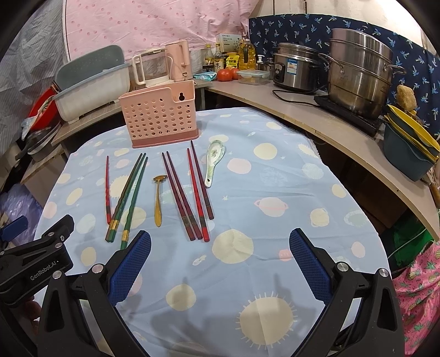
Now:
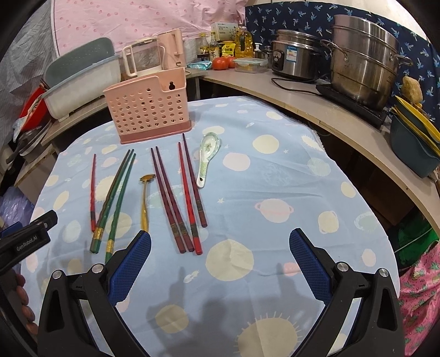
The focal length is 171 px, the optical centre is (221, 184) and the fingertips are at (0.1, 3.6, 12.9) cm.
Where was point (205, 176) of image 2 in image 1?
[212, 177]
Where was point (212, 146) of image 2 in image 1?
[218, 152]
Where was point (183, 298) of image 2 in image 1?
[192, 279]
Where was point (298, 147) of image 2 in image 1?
[294, 154]
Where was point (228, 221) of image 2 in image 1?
[232, 214]
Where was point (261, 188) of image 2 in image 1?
[260, 188]
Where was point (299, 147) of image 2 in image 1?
[295, 154]
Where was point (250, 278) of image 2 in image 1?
[251, 261]
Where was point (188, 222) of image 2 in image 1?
[197, 215]
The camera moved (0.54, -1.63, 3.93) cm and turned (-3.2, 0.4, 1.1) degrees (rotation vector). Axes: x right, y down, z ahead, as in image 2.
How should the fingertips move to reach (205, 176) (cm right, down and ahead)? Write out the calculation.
In image 1: (212, 177)
Lens distortion: small
With the camera's turn undone = (212, 177) rotated by (3.2, -0.4, -1.1) degrees = (211, 168)
Parallax in y = 168 - 176 = -8 px, too small to triangulate
Depth: about 27.1 cm
Right of the camera = (x - centre x) * depth / focal length = (205 - 221) * 27.1 / 171 = -2.5 cm
Down from the camera = (y - centre y) * depth / focal length = (176 - 184) * 27.1 / 171 = -1.3 cm
Offset = (right, down, depth) - fingertips = (-2.5, -1.3, 27.1) - (0.1, 3.6, 12.9) = (-2.6, -4.9, 14.2) cm
Between the fingers? no
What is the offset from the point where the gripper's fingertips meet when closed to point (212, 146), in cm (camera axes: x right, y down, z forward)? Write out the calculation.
In image 1: (218, 152)
Lens distortion: small
With the camera's turn undone = (218, 152) rotated by (3.2, -0.4, -1.1) degrees = (216, 142)
Parallax in x = 216 - 212 = 4 px, too small to triangulate
Depth: about 31.5 cm
Right of the camera = (x - centre x) * depth / focal length = (212 - 221) * 31.5 / 171 = -1.7 cm
Down from the camera = (y - centre y) * depth / focal length = (146 - 184) * 31.5 / 171 = -7.0 cm
Offset = (right, down, depth) - fingertips = (-1.7, -7.0, 31.5) - (0.1, 3.6, 12.9) = (-1.8, -10.6, 18.6) cm
Between the fingers? no
